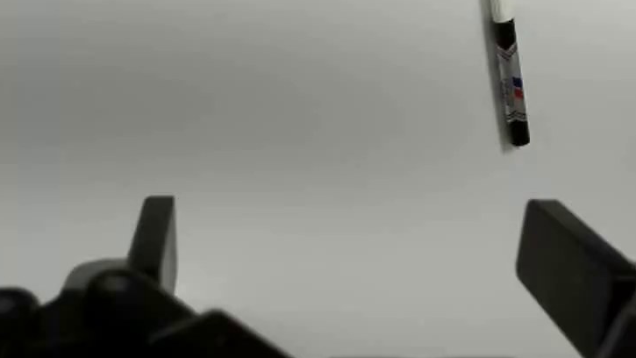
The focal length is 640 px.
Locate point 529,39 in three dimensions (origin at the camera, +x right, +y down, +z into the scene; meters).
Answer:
(0.166, -0.112, 0.535)

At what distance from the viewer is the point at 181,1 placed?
456mm

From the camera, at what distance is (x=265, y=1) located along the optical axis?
471 millimetres

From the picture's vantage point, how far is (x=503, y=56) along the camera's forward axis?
525mm

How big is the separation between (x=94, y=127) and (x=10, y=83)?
7.1cm

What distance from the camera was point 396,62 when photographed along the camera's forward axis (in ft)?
1.708

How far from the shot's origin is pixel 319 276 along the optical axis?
0.620 m

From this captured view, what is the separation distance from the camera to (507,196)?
0.615m

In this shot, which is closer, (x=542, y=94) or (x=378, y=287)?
(x=542, y=94)

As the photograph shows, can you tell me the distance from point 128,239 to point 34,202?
0.087 m

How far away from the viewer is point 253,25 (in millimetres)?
478

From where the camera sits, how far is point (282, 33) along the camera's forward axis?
1.599ft

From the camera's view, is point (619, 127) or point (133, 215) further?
point (619, 127)

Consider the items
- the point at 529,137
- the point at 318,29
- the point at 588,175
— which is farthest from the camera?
the point at 588,175

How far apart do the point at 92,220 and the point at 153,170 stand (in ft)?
0.235

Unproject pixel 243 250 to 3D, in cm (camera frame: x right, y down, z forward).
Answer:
(-6.9, 6.5, 58.6)

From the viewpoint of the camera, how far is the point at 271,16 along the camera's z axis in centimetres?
47.8

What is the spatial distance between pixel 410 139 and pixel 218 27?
0.629 feet

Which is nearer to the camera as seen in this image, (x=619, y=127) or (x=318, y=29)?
(x=318, y=29)

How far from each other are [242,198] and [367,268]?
14.7cm

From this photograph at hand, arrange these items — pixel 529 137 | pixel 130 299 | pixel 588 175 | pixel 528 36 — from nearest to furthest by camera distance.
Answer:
pixel 130 299, pixel 528 36, pixel 529 137, pixel 588 175

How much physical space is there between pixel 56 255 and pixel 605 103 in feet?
1.613

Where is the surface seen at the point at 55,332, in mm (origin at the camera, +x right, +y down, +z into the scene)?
(-45, 27, 107)
